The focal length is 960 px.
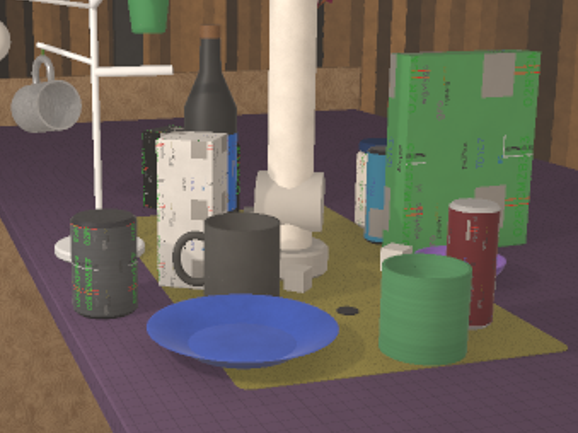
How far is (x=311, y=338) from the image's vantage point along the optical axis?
97.7cm

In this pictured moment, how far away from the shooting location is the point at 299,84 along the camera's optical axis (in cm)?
114.9

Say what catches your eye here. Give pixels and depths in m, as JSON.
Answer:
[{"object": "mug", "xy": [236, 254], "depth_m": 1.057}, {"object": "cup", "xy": [149, 0], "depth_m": 1.347}, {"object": "plate", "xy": [242, 329], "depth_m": 1.012}, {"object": "can", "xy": [104, 263], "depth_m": 1.025}]

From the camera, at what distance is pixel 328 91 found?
106.81 inches

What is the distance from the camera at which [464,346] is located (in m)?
0.96

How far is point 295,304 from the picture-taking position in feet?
3.42

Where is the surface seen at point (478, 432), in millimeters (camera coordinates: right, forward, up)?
(156, 811, -179)

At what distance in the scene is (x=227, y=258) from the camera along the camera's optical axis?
1060 mm

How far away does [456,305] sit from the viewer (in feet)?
3.07

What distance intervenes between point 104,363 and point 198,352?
3.68 inches

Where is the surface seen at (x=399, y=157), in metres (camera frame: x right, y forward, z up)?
(0.145, 1.281, 0.078)

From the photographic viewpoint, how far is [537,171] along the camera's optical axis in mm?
1905

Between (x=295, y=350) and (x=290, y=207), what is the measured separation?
0.863ft
